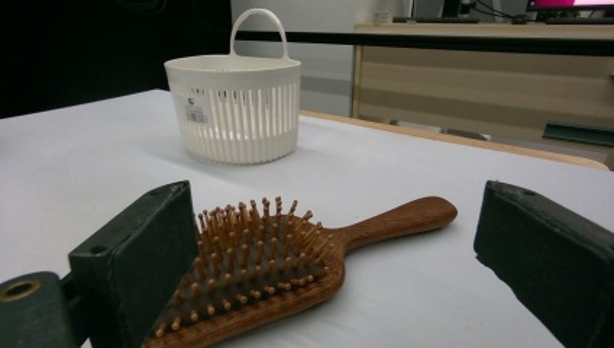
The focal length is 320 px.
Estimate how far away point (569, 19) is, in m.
1.220
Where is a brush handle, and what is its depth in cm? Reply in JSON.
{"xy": [423, 215], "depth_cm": 23.0}
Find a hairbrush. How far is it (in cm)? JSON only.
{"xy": [267, 270], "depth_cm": 16.8}
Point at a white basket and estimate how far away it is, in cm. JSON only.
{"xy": [235, 90], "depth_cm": 30.8}
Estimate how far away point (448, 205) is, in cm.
24.2
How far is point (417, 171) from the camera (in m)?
0.333
